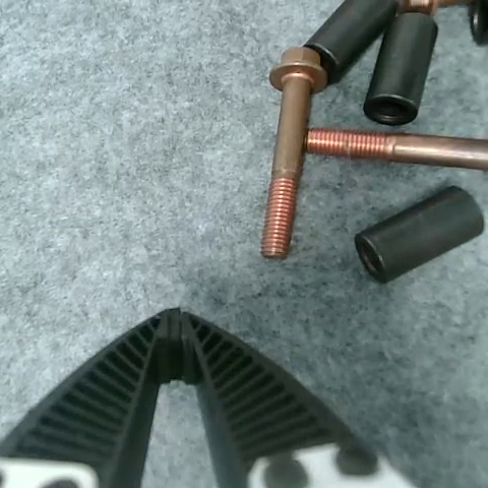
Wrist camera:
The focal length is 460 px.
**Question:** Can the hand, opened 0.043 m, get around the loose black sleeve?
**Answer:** yes

